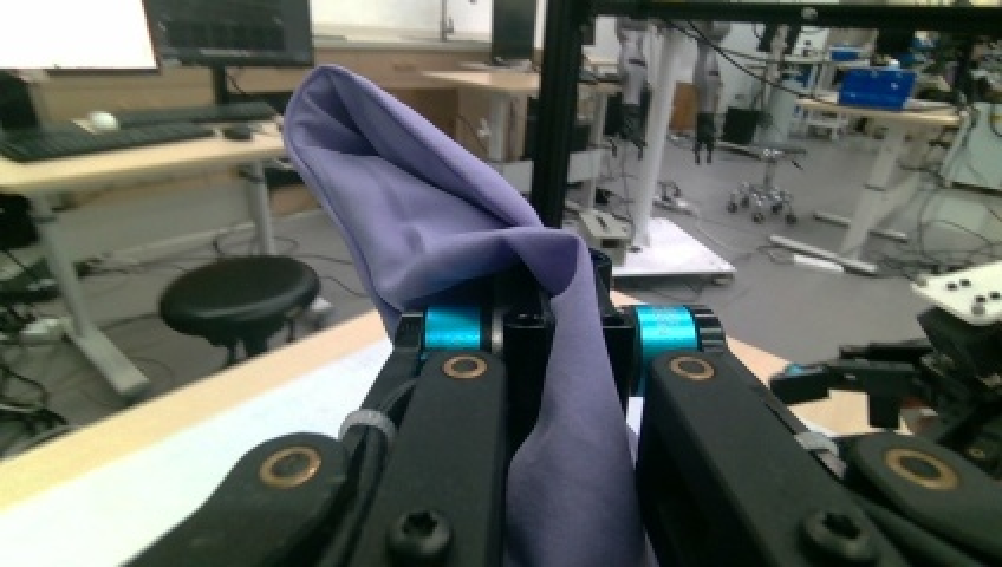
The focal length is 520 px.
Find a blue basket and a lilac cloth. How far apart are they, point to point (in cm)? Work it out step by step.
Blue basket: pixel (875, 88), depth ≈ 224.4 cm
Lilac cloth: pixel (436, 220), depth ≈ 11.8 cm
Gap across the image ≈ 186.8 cm
Depth gap = 224.4 - 11.8 = 212.6 cm
Straight-line distance = √(gap across the image² + depth gap²) = √(186.8² + 212.6²) = 283.0 cm
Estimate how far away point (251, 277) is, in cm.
111.4
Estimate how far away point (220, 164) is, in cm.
127.7
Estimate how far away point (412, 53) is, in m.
2.812
